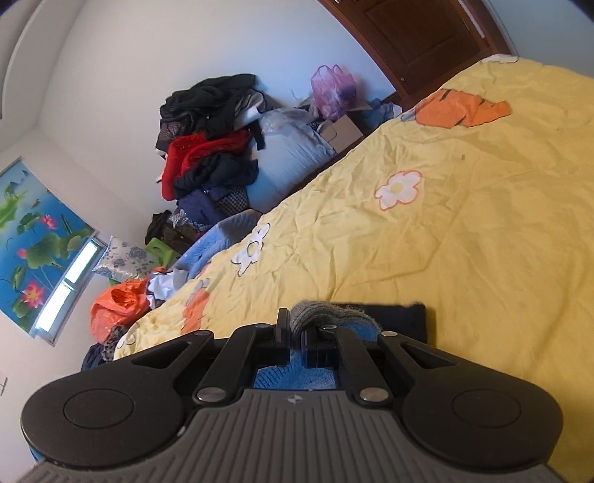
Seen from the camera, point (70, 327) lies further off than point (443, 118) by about 52 in.
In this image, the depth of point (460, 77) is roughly 13 in.
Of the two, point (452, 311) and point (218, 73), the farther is point (218, 73).
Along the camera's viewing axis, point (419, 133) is 13 in out.
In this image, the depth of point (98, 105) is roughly 71 in.
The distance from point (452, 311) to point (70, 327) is 98 in.
